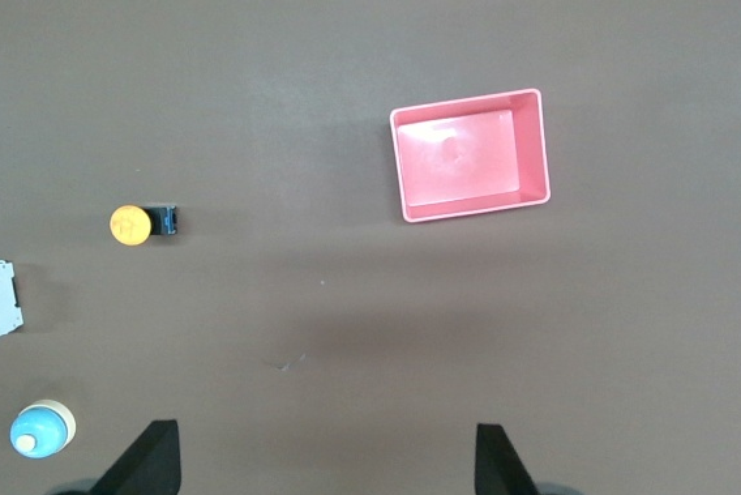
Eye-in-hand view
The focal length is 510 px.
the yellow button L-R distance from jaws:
21 cm to the left
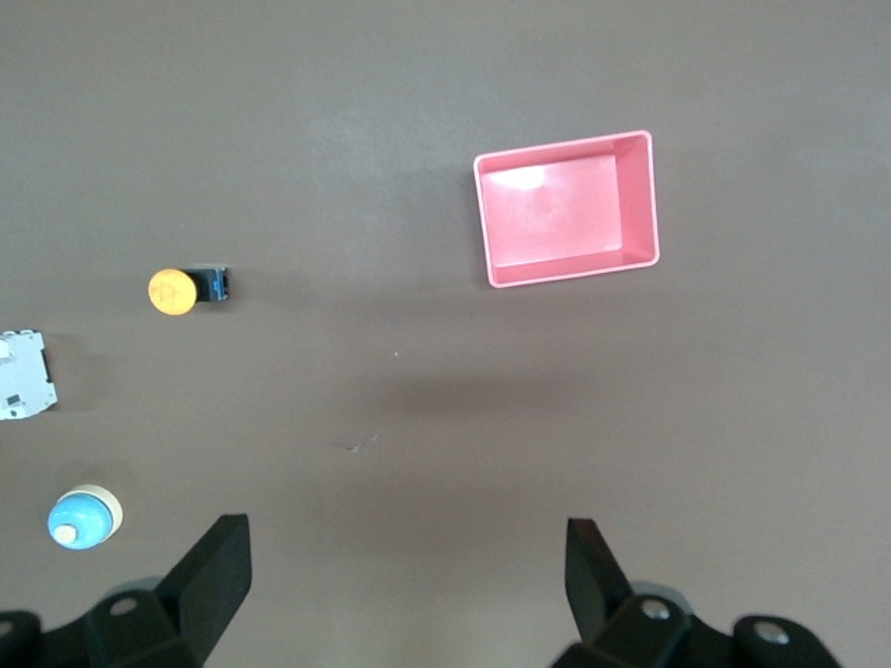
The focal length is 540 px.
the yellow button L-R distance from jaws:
22 cm to the left
